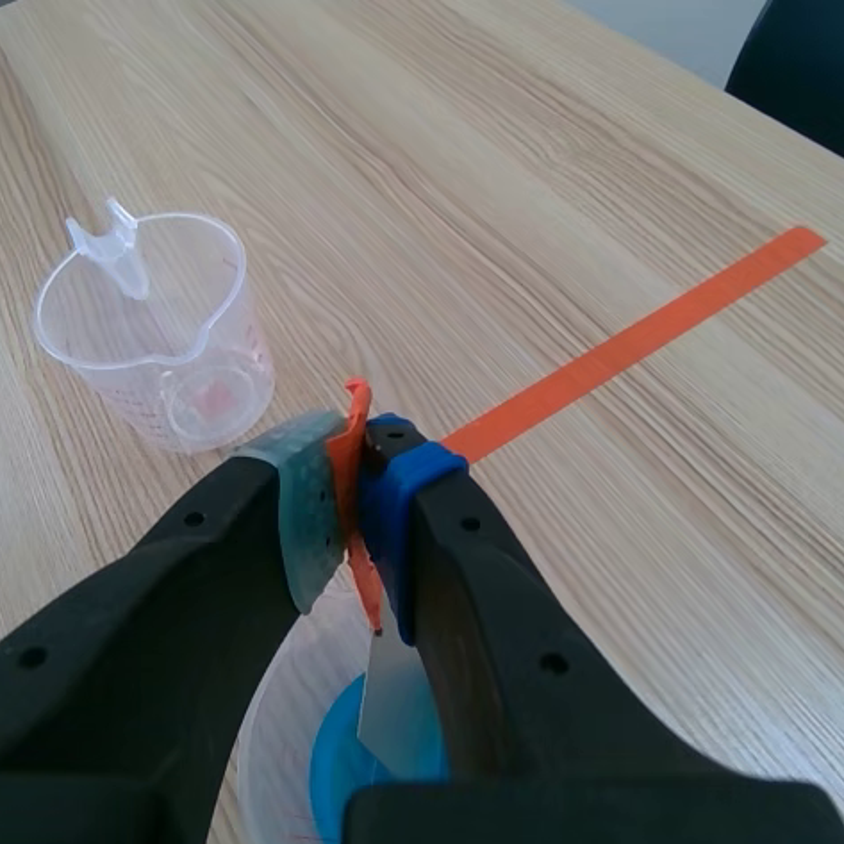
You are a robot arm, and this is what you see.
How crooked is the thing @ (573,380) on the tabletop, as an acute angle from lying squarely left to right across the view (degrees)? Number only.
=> 32
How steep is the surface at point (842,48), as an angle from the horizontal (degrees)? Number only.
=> 75
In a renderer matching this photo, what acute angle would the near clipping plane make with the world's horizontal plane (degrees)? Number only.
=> 33
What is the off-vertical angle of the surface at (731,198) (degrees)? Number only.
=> 90
